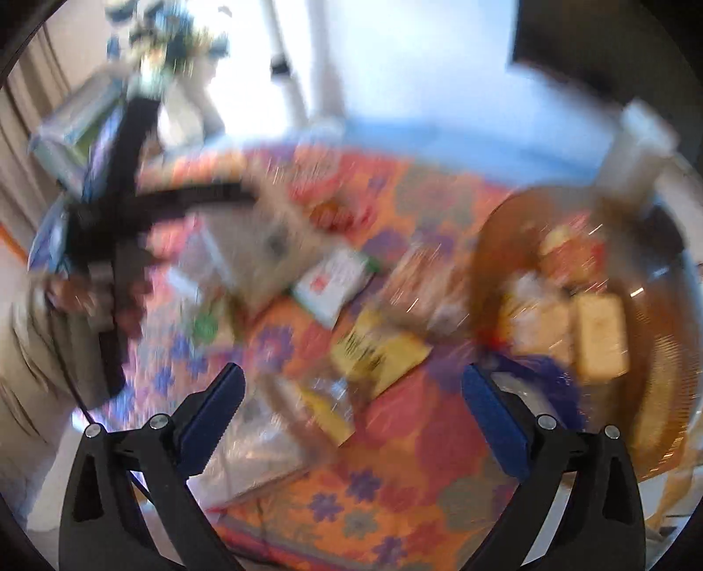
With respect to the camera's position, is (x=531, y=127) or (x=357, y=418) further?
(x=531, y=127)

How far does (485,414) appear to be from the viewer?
82 millimetres

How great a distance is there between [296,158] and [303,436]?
0.325 metres

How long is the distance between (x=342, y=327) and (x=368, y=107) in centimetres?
38.0

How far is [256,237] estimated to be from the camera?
227 mm

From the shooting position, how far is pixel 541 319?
16.6 cm

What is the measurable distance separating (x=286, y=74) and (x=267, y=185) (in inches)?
8.87

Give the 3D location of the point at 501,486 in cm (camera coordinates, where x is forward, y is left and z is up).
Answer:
(15.1, -12.1, -16.0)

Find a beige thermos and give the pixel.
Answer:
(633, 154)

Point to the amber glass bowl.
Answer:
(650,417)

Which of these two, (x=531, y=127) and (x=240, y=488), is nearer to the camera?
(x=240, y=488)

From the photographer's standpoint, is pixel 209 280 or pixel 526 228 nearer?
pixel 526 228

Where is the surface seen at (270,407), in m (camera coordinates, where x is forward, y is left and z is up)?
(0.200, 0.065, -0.096)

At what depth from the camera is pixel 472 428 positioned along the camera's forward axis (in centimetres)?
18.1

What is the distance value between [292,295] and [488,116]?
0.416 meters

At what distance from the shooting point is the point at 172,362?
0.232m

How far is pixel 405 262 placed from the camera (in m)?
0.223

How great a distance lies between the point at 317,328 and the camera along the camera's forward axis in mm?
237

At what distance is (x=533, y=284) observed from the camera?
0.184 meters

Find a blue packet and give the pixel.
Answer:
[541,378]
